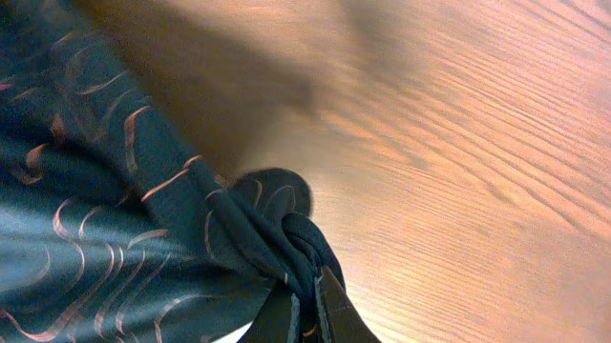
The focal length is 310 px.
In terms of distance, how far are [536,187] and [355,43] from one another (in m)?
0.23

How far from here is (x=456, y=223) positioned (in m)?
0.30

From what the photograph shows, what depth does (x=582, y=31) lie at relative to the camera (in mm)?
319

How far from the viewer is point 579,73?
0.32 meters

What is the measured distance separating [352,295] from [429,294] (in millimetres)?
75

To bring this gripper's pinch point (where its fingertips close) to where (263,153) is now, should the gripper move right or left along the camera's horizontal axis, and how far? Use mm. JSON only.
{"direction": "left", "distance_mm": 41}

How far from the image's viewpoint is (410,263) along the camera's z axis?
29.6 cm

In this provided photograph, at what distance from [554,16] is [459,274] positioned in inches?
11.12

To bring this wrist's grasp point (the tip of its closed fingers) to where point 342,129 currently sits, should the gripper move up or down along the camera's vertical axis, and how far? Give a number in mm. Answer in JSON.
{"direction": "up", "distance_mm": 74}

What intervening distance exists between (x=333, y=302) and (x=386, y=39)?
290 millimetres

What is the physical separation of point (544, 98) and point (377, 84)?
0.18 metres

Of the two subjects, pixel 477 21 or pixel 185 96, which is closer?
pixel 185 96

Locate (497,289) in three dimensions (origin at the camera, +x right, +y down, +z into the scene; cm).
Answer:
(18.8, 11.6, 30.3)

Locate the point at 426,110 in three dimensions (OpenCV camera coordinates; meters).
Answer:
(0.116, -0.060, 0.302)

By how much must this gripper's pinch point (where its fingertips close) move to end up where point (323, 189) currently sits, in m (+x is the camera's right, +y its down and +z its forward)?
(0.015, -0.018, 0.196)

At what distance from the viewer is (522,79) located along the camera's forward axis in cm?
31.2

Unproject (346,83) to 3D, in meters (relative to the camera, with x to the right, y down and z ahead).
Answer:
(0.036, -0.085, 0.296)

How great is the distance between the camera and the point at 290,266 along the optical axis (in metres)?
0.09

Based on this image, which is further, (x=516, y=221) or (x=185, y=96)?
(x=516, y=221)

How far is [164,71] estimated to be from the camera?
28.2 cm

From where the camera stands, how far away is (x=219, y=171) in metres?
0.28

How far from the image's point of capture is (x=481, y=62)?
0.31 m

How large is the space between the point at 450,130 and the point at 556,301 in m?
0.20

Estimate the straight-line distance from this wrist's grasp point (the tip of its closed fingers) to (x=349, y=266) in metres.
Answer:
0.21
